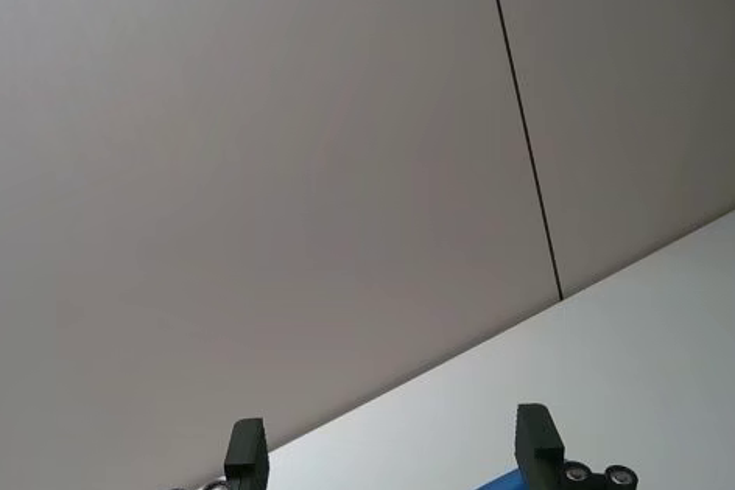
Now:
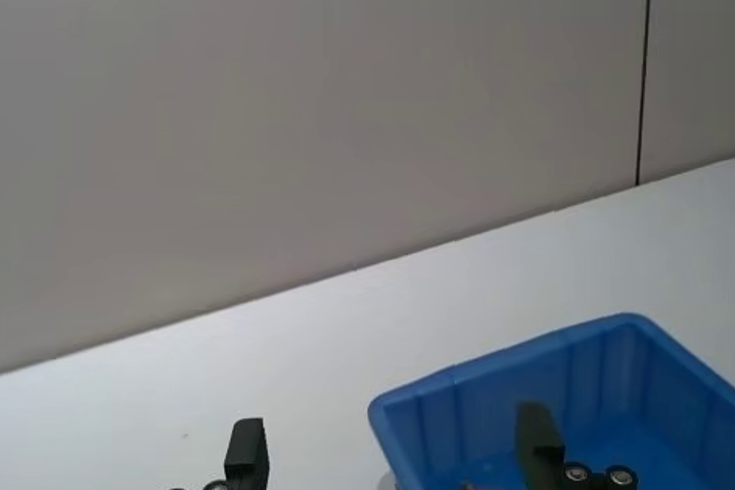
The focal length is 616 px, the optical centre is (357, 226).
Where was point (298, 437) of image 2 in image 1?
out of view
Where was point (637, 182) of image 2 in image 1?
[561, 297]
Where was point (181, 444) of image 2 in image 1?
out of view
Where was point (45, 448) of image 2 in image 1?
out of view
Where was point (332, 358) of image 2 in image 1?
out of view
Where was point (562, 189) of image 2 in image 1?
[489, 316]
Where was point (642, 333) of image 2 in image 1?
hidden
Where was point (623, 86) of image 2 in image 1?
[523, 211]
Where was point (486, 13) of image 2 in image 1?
[378, 173]
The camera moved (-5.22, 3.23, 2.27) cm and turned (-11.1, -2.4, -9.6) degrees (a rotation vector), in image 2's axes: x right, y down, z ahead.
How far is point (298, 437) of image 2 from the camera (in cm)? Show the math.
Match in image 1: out of view, so can't triangulate
Depth by eye ≈ 41.8 cm
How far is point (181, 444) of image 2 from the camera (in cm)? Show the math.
Match in image 1: out of view, so can't triangulate
Depth by eye ≈ 42.7 cm
